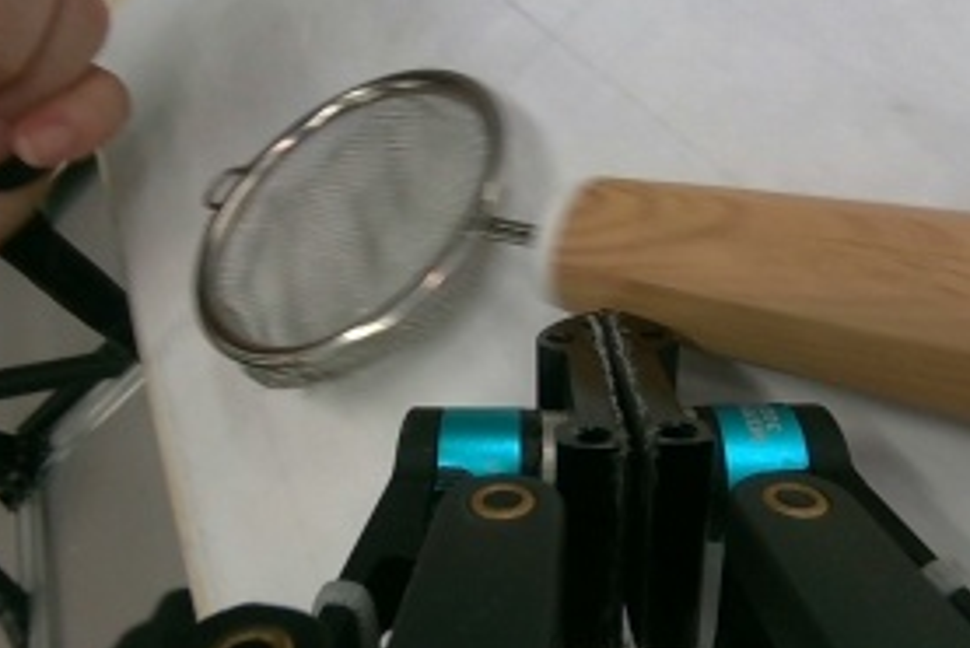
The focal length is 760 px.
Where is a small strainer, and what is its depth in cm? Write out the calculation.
Location: (355, 222)
Endpoints: (206, 334), (497, 127)
Size in pixels = sqrt((497 - 206)^2 + (334 - 127)^2) = 357 px
Actual size: about 7.5 cm
Depth = focal length * actual size / size in pixels = 760 * 7.5 / 357 = 16.0 cm
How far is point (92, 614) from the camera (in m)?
1.176
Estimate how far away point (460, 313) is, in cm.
14.0
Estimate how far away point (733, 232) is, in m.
0.102
